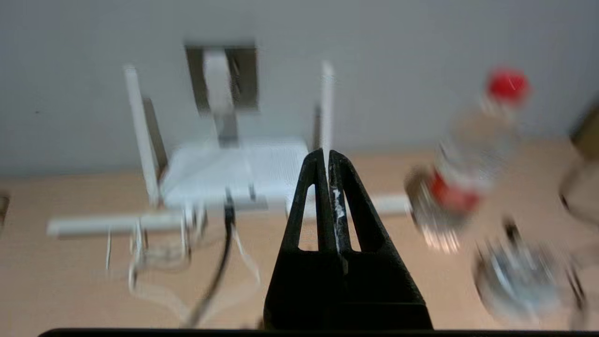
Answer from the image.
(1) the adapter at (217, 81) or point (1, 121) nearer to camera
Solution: adapter at (217, 81)
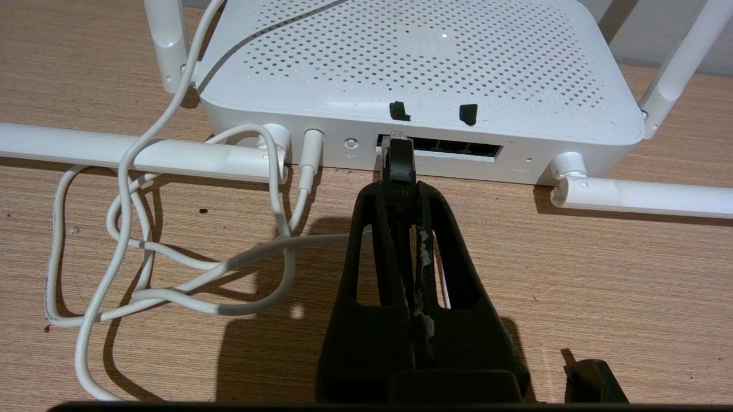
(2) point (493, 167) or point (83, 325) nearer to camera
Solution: point (83, 325)
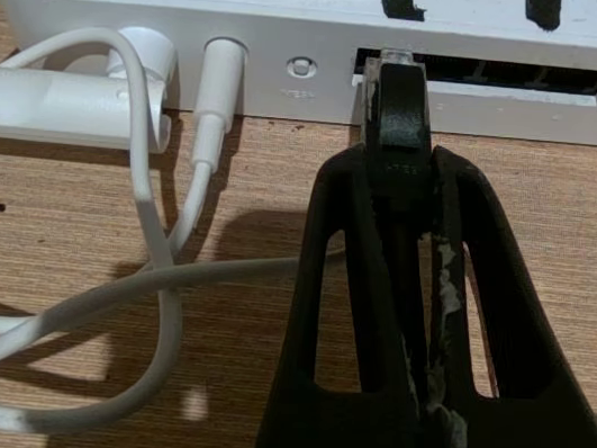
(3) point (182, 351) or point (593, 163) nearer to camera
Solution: point (182, 351)
